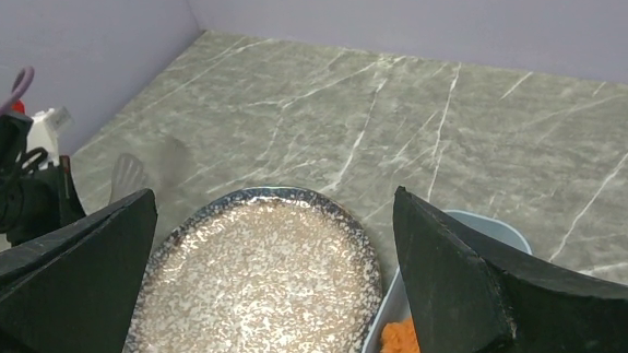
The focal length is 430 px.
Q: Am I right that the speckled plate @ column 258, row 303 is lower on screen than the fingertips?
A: Yes.
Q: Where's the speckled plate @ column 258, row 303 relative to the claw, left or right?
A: My answer: left.
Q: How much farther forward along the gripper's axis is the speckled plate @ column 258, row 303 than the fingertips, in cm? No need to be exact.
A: 8 cm in the pointing direction.
